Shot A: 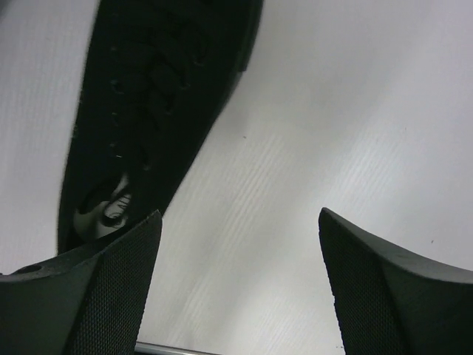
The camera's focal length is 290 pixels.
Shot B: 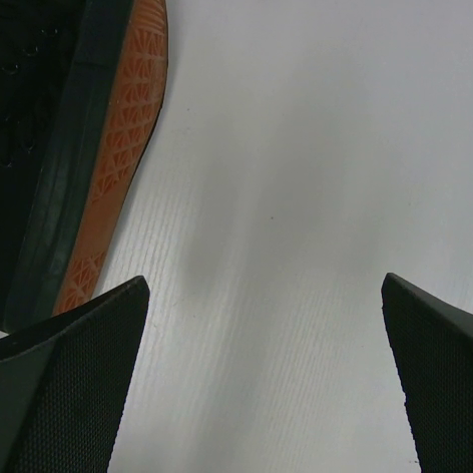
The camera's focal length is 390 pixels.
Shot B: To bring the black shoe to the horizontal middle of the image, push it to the right.
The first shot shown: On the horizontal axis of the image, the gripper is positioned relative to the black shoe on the right.
